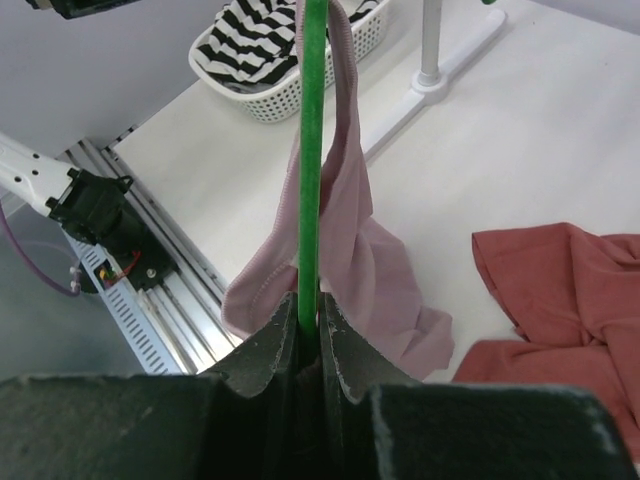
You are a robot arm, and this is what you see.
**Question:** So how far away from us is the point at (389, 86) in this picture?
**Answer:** It's 0.658 metres away.

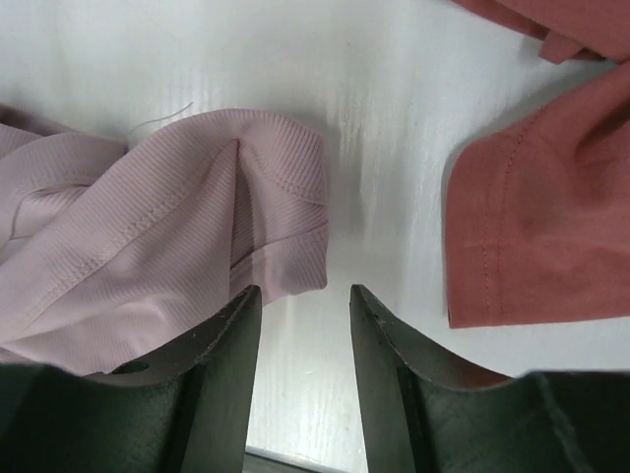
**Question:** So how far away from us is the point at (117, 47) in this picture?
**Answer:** It's 0.166 metres away.

